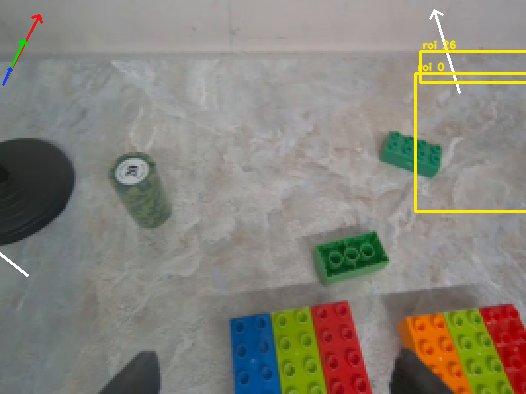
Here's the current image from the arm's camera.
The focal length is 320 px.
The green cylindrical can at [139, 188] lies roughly 21 centimeters from the fingertips.
